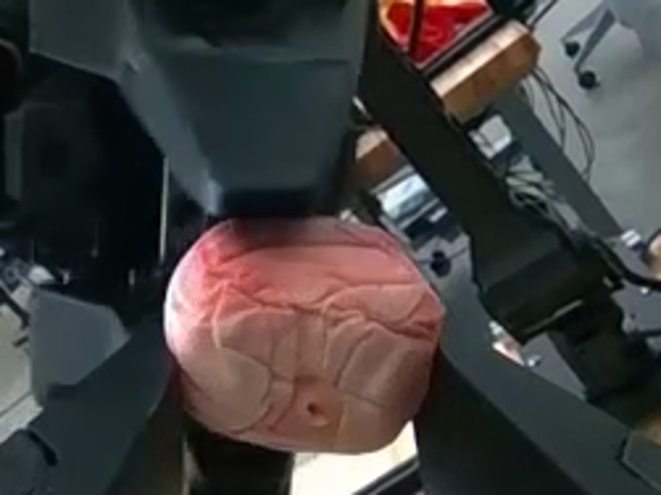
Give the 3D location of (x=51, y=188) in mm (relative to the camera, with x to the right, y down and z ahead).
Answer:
(-59, -12, 174)

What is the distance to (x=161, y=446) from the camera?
0.273 feet

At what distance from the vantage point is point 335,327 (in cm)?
10.1

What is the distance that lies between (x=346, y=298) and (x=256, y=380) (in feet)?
0.047

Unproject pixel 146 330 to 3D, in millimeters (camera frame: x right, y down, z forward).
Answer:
(-22, 10, 101)

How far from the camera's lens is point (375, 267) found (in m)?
0.106

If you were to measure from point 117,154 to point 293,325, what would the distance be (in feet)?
0.293

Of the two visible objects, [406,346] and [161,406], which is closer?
[161,406]

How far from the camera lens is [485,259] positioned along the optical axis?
0.634 meters

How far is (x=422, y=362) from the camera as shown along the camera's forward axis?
0.342 feet

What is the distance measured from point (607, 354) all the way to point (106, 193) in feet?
1.785

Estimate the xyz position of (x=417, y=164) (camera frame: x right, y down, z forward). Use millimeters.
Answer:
(58, -58, 603)

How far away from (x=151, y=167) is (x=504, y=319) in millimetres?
502

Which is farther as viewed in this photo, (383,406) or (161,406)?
(383,406)

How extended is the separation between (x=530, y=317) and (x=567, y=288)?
1.32 inches

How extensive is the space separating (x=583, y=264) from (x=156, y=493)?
0.587 m

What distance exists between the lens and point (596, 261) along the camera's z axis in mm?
641

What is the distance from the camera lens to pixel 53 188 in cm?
17.4

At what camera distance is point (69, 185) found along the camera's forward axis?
0.571 feet

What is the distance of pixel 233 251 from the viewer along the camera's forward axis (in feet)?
0.341
